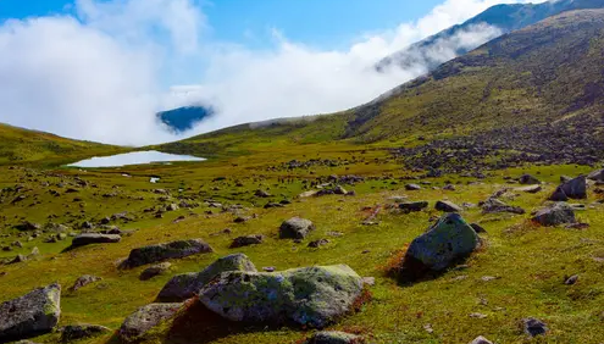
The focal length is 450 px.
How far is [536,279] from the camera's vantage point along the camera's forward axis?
1043 inches

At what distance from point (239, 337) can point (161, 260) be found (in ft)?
77.6

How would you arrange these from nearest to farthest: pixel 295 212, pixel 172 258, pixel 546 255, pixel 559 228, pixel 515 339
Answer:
pixel 515 339, pixel 546 255, pixel 559 228, pixel 172 258, pixel 295 212

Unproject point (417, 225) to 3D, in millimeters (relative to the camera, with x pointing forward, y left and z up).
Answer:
(48780, -12427, -5711)

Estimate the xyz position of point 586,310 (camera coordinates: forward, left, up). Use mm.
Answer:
(21383, -13084, -6381)

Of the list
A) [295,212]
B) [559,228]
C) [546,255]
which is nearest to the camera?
[546,255]

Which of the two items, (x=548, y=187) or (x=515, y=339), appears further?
(x=548, y=187)

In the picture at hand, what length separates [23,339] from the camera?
27.4m

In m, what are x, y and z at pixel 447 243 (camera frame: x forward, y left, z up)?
(32.37, -10.29, -5.07)

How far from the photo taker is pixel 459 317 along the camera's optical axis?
22.5 m

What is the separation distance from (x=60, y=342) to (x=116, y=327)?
3.41 meters

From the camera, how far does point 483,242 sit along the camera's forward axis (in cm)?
3459

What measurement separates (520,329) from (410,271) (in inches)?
478

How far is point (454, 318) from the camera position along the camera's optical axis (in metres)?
22.4

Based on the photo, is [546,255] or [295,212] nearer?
[546,255]

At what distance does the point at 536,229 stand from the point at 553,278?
1227cm

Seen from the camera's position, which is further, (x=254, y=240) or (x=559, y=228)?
(x=254, y=240)

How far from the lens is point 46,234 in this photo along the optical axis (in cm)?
7408

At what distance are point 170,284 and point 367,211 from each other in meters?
29.8

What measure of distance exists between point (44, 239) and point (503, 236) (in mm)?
67210

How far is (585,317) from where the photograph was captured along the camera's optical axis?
2030cm

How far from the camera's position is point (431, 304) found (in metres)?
25.3

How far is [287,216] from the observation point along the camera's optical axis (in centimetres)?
6190
